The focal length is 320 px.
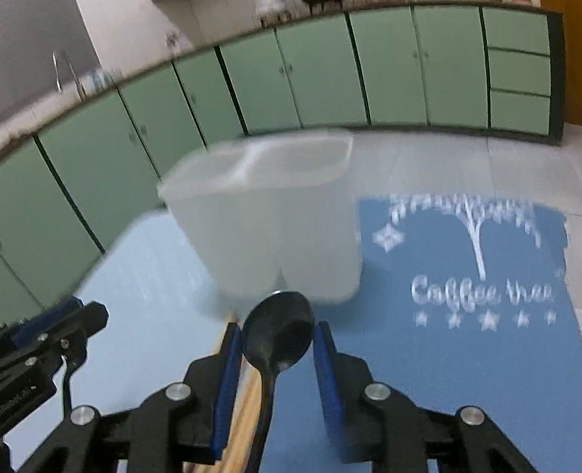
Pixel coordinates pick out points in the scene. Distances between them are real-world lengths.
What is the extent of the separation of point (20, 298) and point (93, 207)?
57.2 centimetres

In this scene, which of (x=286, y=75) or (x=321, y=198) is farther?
(x=286, y=75)

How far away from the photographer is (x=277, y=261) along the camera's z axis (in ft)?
0.865

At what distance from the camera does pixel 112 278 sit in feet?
1.237

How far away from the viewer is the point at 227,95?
2.067 m

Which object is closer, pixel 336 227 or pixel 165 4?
pixel 336 227

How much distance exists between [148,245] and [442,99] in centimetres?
170.1

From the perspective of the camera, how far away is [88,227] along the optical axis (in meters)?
1.315

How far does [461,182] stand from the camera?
1238 millimetres

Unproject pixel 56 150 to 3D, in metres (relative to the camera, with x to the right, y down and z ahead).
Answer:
(-1.046, -0.408, 1.114)

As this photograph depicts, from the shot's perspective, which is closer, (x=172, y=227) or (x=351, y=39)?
(x=172, y=227)

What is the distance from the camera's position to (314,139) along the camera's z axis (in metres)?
0.243

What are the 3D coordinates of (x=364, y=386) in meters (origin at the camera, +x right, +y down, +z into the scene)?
(0.021, 0.043, 0.082)

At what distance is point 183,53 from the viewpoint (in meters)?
1.663

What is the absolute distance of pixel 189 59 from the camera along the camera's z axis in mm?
1714

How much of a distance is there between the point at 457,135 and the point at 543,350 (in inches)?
68.81

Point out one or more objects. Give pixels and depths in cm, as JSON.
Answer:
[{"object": "translucent two-compartment holder", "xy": [272, 217], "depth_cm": 22.3}, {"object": "dark shiny metal spoon", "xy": [279, 336], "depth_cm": 12.1}]

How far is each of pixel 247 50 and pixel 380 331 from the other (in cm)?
208.2
